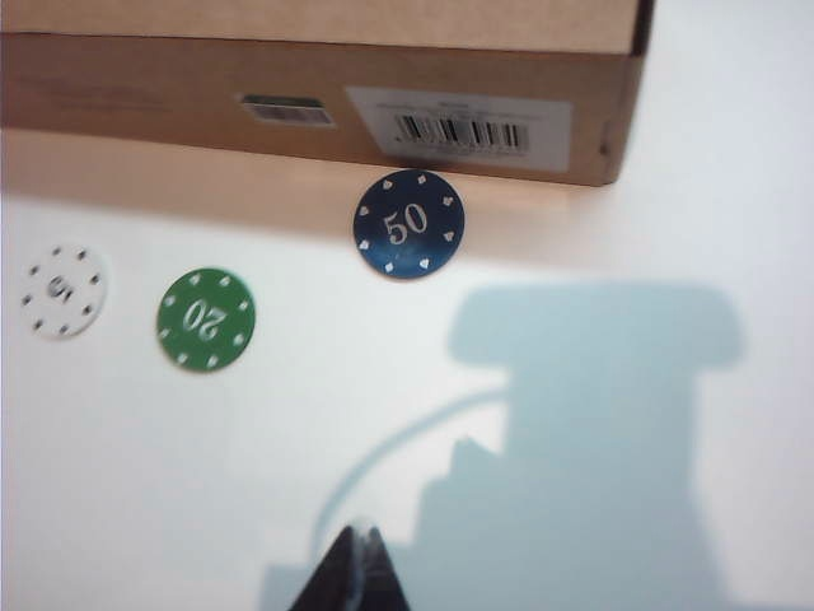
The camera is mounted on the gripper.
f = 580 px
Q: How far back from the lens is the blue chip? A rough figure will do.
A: 20 cm
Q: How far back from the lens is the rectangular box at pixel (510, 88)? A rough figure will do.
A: 14 cm
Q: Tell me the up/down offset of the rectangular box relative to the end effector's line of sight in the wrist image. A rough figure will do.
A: up by 5 cm
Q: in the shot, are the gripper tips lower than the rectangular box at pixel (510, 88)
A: yes
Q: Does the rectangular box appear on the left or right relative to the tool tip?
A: right
